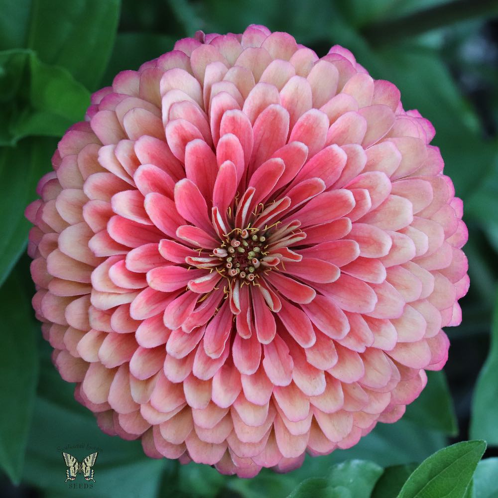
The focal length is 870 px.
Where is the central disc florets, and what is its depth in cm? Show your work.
Location: (242, 253)
Opposite edges: (228, 278), (256, 228)
Size in the image = √((256 - 228)² + (278 - 228)²) = 57 px
Physical size ≈ 1.4 cm
Depth = focal length × physical size / size in the image = 870 × 1.4 / 57 = 21.4 cm
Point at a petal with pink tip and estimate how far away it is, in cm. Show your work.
Location: (266, 138)
Opposite edges: (250, 171), (280, 105)
Size in the image = √((280 - 250)² + (171 - 105)²) = 72 px
Physical size ≈ 1.6 cm
Depth = focal length × physical size / size in the image = 870 × 1.6 / 72 = 19.3 cm
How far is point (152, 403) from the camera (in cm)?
19.0
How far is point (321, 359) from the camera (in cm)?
19.5
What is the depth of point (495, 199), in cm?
31.2
